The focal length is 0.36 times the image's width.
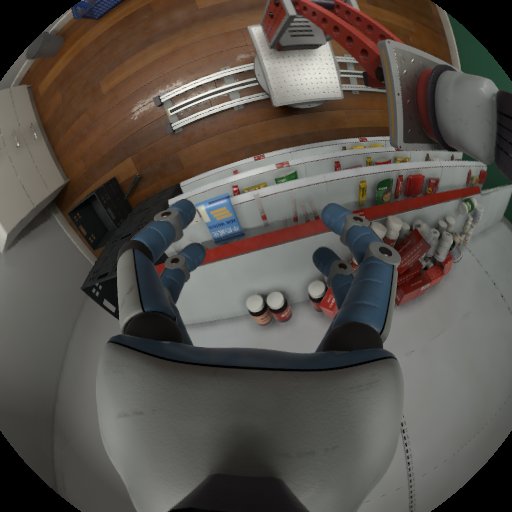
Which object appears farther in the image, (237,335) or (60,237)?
(60,237)

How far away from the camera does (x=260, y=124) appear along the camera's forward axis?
99.8 centimetres

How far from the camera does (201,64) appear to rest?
0.664 m

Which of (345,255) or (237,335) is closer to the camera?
(345,255)

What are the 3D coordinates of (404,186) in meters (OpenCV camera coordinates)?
(0.705, -0.330, 0.646)

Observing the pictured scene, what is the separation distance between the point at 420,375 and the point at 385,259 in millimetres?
638

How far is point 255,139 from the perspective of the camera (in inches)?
42.05

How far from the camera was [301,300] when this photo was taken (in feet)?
2.144

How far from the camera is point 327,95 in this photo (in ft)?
2.187

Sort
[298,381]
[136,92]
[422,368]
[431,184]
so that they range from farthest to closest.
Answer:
[136,92], [431,184], [422,368], [298,381]

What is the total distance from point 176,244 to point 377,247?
2.664 ft

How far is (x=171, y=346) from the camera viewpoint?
38 millimetres

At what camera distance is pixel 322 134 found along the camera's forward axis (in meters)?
1.054

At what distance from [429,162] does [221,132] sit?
123.3cm

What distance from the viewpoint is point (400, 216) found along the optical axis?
426 millimetres

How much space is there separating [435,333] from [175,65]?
1832mm

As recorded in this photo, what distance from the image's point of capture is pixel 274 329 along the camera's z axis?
61.6 centimetres

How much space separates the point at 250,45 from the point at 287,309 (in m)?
1.445

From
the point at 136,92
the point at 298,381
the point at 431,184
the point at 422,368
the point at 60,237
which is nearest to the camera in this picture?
the point at 298,381

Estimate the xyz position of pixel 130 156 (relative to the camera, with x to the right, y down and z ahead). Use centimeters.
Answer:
(-90.9, -72.0, 100.3)

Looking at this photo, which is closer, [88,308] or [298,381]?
[298,381]

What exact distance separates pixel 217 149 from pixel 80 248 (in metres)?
1.752

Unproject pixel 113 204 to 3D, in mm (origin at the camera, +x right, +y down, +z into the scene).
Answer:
(-1039, -375, 1048)
